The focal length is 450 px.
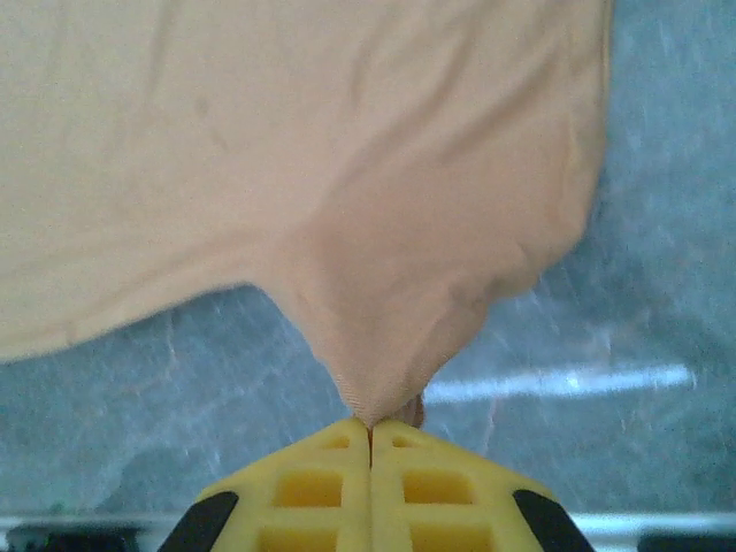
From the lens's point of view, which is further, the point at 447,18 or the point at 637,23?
the point at 447,18

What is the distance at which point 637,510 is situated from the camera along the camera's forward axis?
0.231 meters

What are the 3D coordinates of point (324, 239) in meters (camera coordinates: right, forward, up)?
(-0.028, 0.260, 0.019)

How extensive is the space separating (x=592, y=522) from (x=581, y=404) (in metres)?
0.067

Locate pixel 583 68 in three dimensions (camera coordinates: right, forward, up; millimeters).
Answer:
(97, 205, 94)

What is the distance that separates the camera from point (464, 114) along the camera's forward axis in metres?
0.225

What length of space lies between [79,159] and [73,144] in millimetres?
13

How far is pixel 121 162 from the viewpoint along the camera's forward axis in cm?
32.6

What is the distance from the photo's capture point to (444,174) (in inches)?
9.17

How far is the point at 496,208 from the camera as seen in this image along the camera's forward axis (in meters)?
0.225

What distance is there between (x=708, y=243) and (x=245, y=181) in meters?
0.250

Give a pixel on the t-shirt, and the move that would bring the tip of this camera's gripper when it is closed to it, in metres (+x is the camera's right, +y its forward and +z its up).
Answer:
(288, 138), offset (-0.051, 0.174, 0.115)

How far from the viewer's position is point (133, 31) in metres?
0.300

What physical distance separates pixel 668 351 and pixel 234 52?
29.1 centimetres

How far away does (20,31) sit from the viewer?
343mm

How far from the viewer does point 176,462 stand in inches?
14.32

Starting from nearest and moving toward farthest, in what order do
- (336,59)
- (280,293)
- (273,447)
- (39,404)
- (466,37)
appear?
(466,37) → (336,59) → (280,293) → (273,447) → (39,404)

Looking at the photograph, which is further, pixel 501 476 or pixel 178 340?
pixel 178 340
